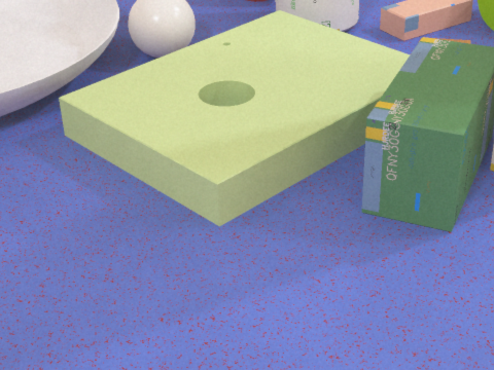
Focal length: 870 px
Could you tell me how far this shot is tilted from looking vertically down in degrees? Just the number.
57

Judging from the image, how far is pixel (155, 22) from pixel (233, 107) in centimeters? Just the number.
10.6

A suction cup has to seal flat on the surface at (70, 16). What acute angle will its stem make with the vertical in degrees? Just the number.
35

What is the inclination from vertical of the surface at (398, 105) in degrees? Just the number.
90

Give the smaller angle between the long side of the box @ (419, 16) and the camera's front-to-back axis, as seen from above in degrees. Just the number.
59

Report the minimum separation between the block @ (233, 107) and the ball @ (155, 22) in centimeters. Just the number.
2.0

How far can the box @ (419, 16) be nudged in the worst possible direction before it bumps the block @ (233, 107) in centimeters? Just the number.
5.3

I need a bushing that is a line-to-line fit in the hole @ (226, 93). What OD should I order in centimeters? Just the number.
2.9

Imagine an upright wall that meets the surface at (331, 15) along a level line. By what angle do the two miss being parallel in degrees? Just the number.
0

